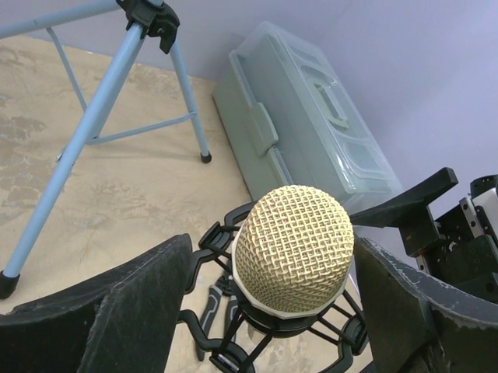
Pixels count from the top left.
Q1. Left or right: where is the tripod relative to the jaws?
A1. left

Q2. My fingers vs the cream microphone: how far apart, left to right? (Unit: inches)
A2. right: 0.3 in

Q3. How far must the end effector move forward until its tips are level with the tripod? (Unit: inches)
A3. 10.1 in

